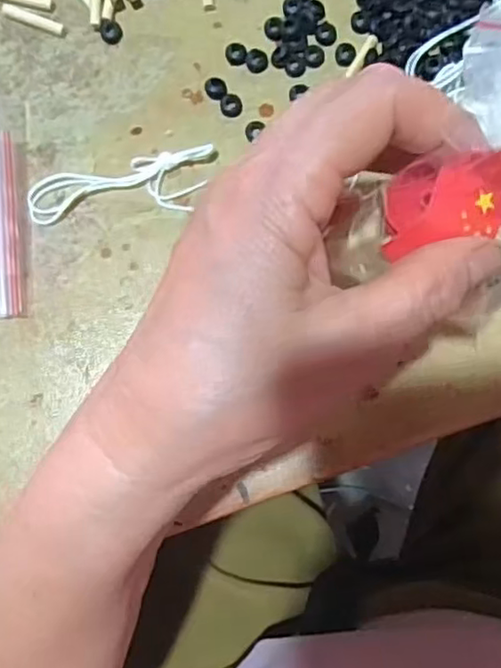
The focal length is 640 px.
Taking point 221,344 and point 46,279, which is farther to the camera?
point 46,279

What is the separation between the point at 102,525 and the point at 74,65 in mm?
225

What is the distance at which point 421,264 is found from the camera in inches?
7.24

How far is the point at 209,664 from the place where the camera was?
0.38 metres

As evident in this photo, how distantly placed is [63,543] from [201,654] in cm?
23.7

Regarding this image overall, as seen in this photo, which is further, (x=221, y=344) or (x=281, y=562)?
(x=281, y=562)

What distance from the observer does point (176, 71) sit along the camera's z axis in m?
0.30

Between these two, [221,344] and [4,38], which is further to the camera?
[4,38]

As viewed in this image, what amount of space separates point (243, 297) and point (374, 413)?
131 millimetres

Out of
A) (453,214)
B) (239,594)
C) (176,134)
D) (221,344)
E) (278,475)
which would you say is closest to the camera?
(221,344)

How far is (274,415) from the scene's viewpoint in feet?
0.56

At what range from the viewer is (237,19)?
0.31 m

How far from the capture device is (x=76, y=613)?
0.19 metres

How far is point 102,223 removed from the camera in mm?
292

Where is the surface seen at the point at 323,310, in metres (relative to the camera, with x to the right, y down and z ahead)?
(0.020, -0.006, 0.174)

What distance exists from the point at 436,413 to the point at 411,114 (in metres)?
0.14

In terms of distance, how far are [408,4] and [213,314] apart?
8.62 inches

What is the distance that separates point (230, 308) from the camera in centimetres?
16.6

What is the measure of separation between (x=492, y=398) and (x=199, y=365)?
0.532 ft

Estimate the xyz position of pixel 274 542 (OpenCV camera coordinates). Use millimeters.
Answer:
(16, 135, 410)

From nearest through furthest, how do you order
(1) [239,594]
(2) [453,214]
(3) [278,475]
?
1. (2) [453,214]
2. (3) [278,475]
3. (1) [239,594]

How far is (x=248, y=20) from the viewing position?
12.15 inches

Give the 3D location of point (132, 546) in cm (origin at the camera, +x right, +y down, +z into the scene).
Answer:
(-3.4, 6.1, 18.1)
